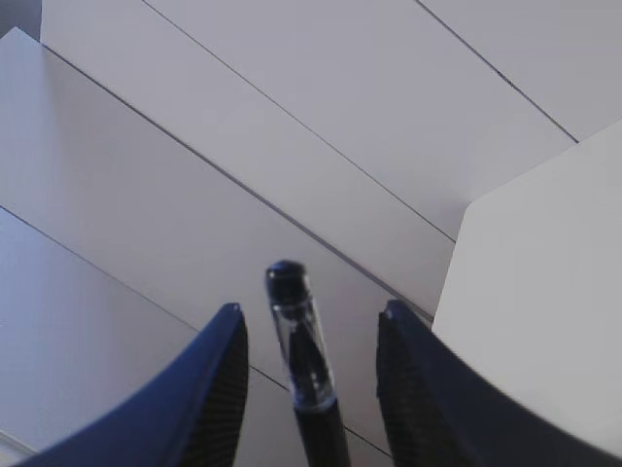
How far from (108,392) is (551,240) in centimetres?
108.7

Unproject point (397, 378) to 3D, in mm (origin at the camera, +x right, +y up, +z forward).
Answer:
(17, -33, 97)

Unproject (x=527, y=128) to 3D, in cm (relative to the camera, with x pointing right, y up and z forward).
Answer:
(41.9, 16.9, 94.0)

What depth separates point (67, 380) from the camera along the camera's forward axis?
1.198 metres

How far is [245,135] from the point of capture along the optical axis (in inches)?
52.10

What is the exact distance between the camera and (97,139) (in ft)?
4.613

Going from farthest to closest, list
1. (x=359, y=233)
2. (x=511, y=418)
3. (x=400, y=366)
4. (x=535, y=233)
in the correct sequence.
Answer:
(x=359, y=233), (x=535, y=233), (x=400, y=366), (x=511, y=418)

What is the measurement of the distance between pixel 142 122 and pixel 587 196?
1.207m

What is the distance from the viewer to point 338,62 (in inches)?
39.51

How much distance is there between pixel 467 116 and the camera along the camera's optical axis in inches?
38.41

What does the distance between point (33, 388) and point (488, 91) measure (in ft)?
4.050

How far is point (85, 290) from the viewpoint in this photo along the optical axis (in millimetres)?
1283

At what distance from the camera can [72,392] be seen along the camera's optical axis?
1.193 meters

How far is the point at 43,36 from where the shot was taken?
136.5cm

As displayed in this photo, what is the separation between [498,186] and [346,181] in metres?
0.388

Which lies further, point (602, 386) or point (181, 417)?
point (602, 386)

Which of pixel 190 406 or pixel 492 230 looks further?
pixel 492 230
